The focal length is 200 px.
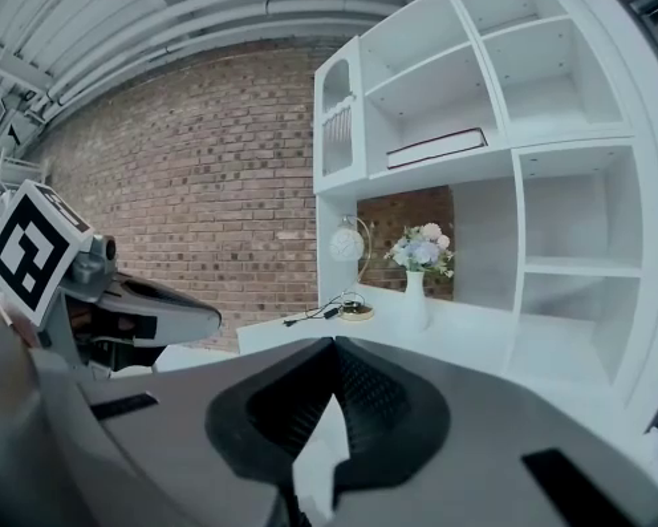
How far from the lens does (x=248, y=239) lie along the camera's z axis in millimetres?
1086

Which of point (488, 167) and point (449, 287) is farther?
point (449, 287)

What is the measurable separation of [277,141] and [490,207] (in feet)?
3.86

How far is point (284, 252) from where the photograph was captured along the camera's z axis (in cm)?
109.7

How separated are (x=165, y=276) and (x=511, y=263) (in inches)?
74.62

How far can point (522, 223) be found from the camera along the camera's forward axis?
297 mm

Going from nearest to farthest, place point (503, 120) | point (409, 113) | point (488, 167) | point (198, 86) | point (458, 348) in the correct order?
point (503, 120) → point (488, 167) → point (458, 348) → point (409, 113) → point (198, 86)

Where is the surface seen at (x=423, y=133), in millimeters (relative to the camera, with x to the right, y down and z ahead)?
(365, -497, 631)

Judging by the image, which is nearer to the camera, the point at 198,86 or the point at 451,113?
the point at 451,113

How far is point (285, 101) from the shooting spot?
3.189 ft

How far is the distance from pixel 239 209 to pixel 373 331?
938 millimetres

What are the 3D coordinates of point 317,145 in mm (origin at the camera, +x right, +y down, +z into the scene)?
(-52, -497, 763)

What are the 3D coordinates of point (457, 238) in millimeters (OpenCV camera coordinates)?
(734, -134, 1020)

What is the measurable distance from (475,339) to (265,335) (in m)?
0.66

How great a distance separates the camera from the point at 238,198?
105.4cm

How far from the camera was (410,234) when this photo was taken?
2.007 feet

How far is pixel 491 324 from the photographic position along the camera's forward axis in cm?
52.2

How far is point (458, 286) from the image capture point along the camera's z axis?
1012 millimetres

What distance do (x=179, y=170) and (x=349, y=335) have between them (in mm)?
1344

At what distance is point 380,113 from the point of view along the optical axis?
1.982 ft

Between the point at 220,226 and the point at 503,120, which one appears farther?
the point at 220,226

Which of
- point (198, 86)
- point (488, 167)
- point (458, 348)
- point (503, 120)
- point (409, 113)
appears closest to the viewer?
point (503, 120)

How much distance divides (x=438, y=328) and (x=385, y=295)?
0.922 ft
